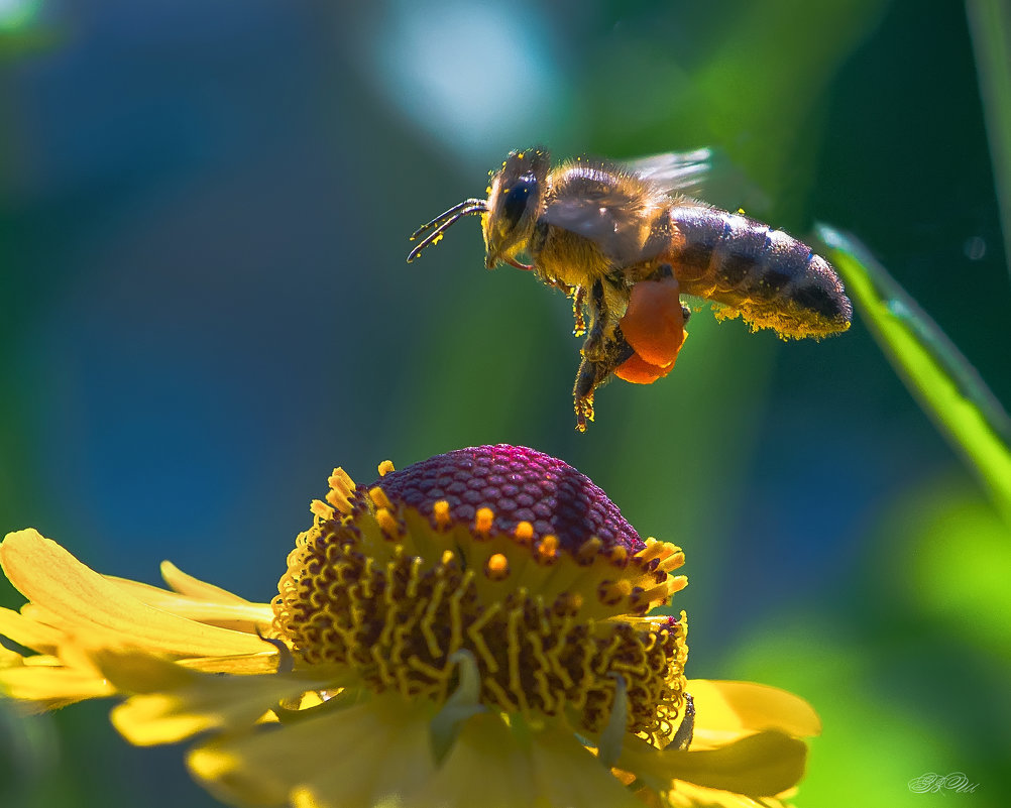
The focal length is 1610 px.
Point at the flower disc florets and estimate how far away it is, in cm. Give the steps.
Location: (489, 588)
Endpoints: (299, 546), (683, 635)
Apparent span = √((683 - 299)² + (635 - 546)²) = 394 px
Actual span ≈ 1.4 cm
Depth = focal length × actual span / apparent span = 1610 × 1.4 / 394 = 5.7 cm
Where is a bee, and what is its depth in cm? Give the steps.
Location: (644, 260)
Endpoints: (450, 209), (851, 315)
Apparent span = √((851 - 450)² + (315 - 209)²) = 415 px
Actual span ≈ 1.6 cm
Depth = focal length × actual span / apparent span = 1610 × 1.6 / 415 = 6.2 cm
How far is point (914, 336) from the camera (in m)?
0.06
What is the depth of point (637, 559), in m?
0.06
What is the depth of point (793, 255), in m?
0.06
